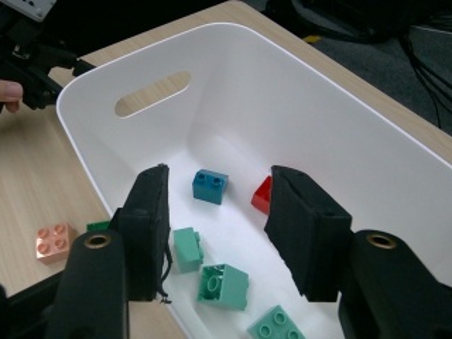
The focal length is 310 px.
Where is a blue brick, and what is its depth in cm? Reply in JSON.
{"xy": [211, 185], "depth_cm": 31.6}
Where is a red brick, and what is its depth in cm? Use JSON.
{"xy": [262, 194], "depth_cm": 31.5}
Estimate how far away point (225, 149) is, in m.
0.373
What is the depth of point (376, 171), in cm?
22.9
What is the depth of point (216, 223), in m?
0.322
